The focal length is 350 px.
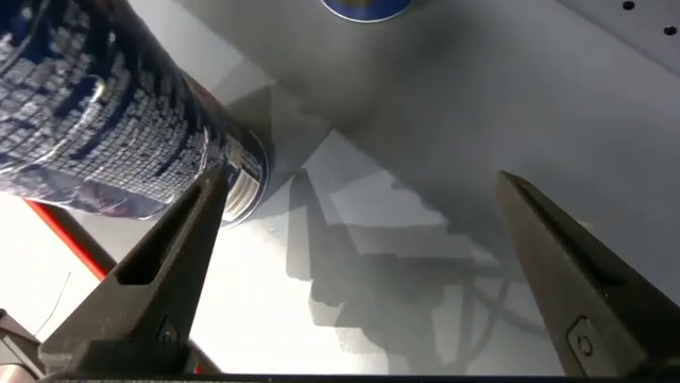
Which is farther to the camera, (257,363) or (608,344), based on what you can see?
(257,363)

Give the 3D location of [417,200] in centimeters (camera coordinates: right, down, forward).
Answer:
(4.8, 0.6, 21.2)

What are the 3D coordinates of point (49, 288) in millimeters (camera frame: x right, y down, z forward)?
(-166, 57, 198)

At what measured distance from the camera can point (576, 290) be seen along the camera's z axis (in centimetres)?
8.0

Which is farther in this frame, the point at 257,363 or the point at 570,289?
the point at 257,363

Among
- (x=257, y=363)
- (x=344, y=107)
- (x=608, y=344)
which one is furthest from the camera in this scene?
(x=344, y=107)

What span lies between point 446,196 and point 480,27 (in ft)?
0.410

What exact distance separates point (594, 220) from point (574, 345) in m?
0.162

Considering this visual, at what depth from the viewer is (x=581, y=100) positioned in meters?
0.226

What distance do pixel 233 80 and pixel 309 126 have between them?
62 millimetres

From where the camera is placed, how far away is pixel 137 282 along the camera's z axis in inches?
3.12

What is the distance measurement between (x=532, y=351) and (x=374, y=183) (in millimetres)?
129

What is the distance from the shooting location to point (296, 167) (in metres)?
0.218

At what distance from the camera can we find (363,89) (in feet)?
0.759

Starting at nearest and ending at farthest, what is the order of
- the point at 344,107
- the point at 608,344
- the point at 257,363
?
the point at 608,344
the point at 257,363
the point at 344,107

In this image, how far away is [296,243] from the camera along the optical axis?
207 millimetres

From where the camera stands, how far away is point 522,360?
19.0 centimetres

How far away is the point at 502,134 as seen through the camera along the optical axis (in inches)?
8.74

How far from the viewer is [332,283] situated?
20.1cm

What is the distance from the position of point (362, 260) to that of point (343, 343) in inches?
1.85

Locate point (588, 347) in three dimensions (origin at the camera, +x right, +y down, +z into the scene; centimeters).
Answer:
(5.5, 3.5, 7.6)

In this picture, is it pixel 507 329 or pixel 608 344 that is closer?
pixel 608 344

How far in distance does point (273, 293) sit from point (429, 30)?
0.665 ft
